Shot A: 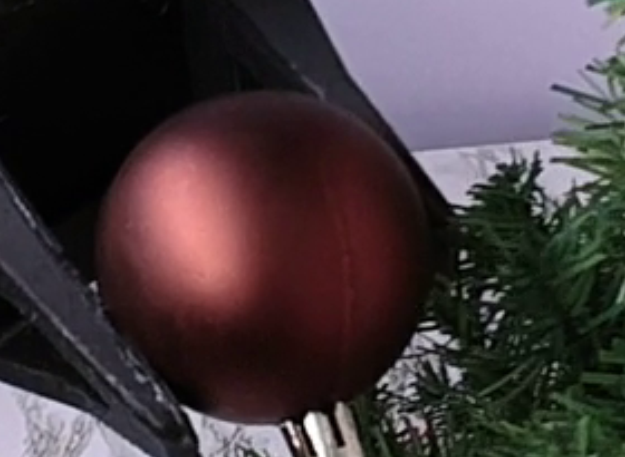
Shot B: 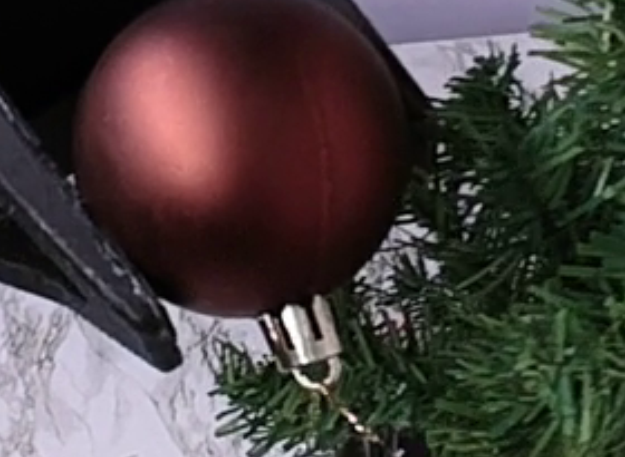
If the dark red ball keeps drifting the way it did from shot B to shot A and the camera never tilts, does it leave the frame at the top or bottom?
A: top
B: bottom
B
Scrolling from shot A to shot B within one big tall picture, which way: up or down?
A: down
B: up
A
